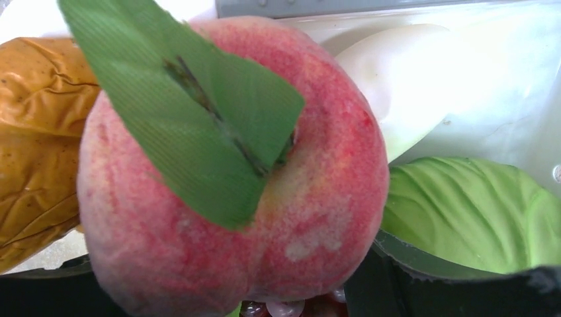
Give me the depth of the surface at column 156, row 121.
5.1 centimeters.
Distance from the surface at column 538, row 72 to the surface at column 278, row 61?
14.3 centimeters.
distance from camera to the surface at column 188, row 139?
5.3 centimeters.
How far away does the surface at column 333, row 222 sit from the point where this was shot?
6.4 centimeters.
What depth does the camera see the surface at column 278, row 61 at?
6.3 centimeters.
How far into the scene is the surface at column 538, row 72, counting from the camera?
13.5 centimeters.
